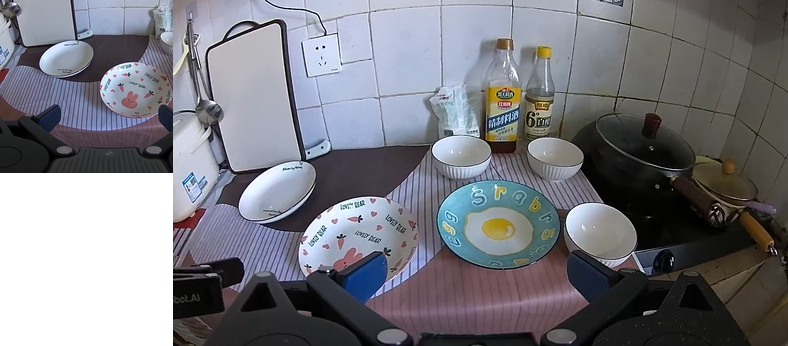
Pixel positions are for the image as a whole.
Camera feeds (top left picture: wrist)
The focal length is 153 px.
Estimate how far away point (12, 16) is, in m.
0.549
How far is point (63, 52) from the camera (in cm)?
58.2
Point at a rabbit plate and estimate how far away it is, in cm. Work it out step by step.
Position in the image: (136, 89)
Endpoints: (99, 90), (171, 90)
Size in pixels = 171 − 99 = 72 px
Real size ≈ 20.0 cm
Depth = focal length × real size ÷ size in pixels = 153 × 20.0 ÷ 72 = 42.5 cm
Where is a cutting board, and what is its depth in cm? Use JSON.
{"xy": [42, 1], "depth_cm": 53.1}
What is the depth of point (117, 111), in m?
0.371
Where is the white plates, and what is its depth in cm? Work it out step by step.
Position in the image: (66, 59)
Endpoints: (39, 68), (93, 50)
Size in pixels = √((93 − 39)² + (68 − 50)²) = 57 px
Real size ≈ 20.0 cm
Depth = focal length × real size ÷ size in pixels = 153 × 20.0 ÷ 57 = 53.7 cm
